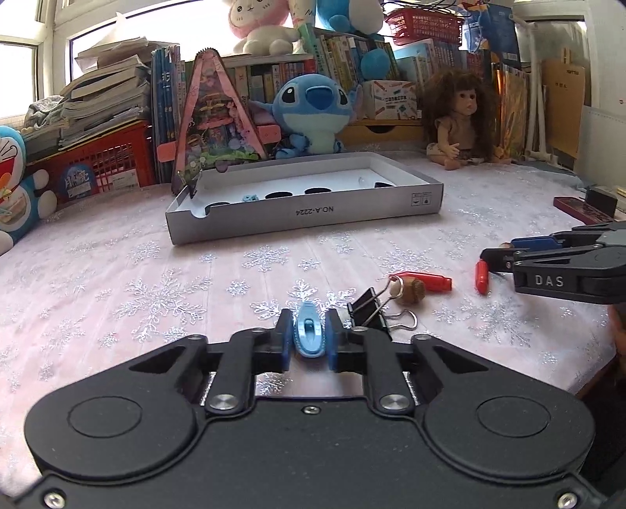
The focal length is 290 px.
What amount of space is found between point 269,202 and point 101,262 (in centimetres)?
19.3

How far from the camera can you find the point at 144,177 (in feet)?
1.675

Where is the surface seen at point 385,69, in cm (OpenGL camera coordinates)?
(17.4, 41.4, -57.6)

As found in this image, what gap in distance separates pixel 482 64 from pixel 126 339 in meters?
0.965

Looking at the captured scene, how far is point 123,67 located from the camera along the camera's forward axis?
39.9cm

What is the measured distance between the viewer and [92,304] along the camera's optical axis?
7.46 inches

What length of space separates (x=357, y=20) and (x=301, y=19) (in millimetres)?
136

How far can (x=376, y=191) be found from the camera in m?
0.292

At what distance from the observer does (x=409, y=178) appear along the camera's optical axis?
14.94 inches

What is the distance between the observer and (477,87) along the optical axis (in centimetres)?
50.1

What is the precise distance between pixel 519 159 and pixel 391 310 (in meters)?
0.774

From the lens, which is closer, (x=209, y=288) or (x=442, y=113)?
(x=209, y=288)

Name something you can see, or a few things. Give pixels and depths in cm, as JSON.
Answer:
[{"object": "red tube", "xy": [432, 280], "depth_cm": 18.8}, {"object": "black binder clip", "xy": [370, 313], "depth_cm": 15.7}, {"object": "brown nut", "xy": [412, 290], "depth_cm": 18.0}, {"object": "small light-blue plastic clip", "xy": [309, 338], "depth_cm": 14.2}, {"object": "grey open box", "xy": [305, 213], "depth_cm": 28.7}]

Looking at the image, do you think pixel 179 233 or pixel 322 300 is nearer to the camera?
pixel 322 300

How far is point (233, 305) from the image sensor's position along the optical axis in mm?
192

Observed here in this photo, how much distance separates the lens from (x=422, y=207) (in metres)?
0.311

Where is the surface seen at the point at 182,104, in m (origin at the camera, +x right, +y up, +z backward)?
(-0.259, 0.286, -0.496)

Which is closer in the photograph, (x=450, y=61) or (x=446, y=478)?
(x=446, y=478)
